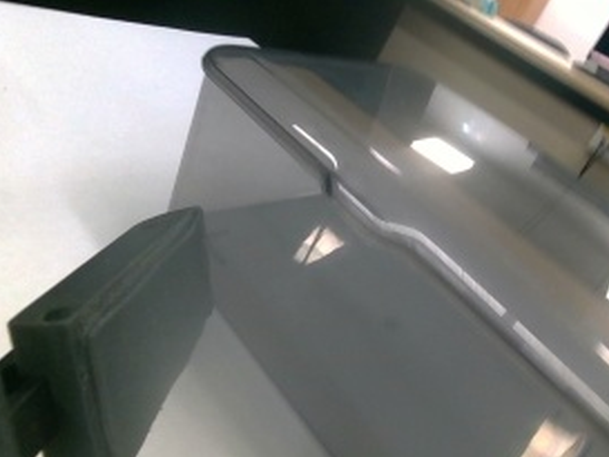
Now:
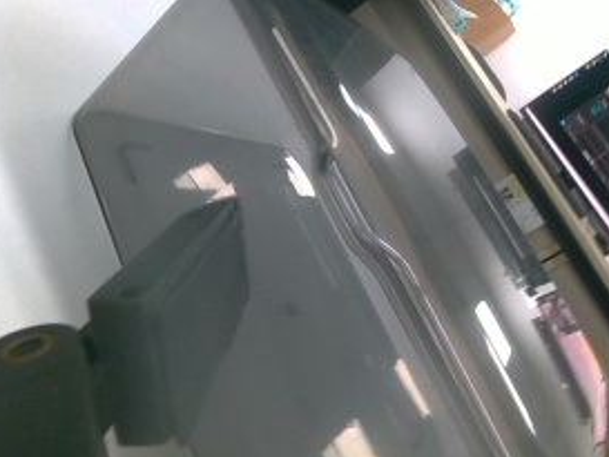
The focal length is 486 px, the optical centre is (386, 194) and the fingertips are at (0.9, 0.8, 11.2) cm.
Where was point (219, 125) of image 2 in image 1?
[273, 193]
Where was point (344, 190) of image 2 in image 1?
[351, 199]
